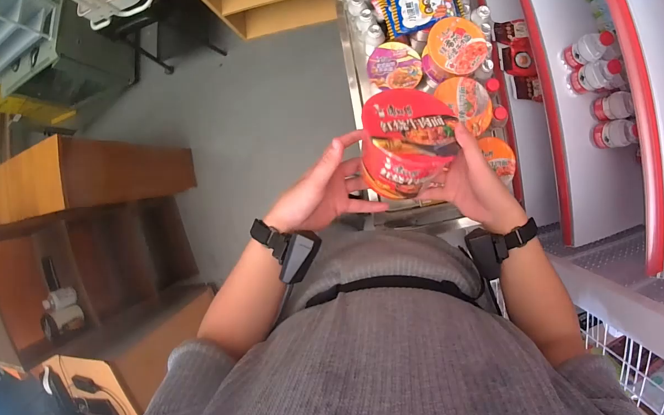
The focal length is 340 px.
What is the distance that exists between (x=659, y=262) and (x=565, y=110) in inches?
17.09

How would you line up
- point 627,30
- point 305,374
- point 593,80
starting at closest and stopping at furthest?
point 305,374
point 627,30
point 593,80

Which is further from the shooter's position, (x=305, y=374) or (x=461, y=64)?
(x=461, y=64)

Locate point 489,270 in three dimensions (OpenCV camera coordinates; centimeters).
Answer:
(20.9, 9.1, 42.1)

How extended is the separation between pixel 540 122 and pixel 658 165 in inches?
24.38

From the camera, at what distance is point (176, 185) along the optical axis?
1.496 meters

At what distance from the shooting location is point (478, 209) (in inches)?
17.15

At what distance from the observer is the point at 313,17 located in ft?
4.816

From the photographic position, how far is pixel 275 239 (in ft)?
1.414

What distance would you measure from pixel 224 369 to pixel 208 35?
5.275 ft

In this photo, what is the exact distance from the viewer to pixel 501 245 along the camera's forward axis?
0.404 metres

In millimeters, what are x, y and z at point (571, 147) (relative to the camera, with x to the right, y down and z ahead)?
(553, -124, 641)

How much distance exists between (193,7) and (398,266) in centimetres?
157.0

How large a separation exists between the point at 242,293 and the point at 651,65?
2.286 feet

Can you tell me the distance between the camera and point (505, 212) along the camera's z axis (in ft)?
1.340

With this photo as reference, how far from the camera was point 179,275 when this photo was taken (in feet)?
4.991

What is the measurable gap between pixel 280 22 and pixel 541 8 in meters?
1.251

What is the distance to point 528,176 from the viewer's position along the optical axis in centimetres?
94.4

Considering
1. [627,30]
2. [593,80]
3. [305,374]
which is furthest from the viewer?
[593,80]

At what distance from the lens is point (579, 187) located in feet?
2.126

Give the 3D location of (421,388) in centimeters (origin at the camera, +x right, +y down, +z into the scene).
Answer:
(7.1, 15.8, 25.8)

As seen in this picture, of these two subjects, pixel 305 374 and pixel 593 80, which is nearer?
pixel 305 374
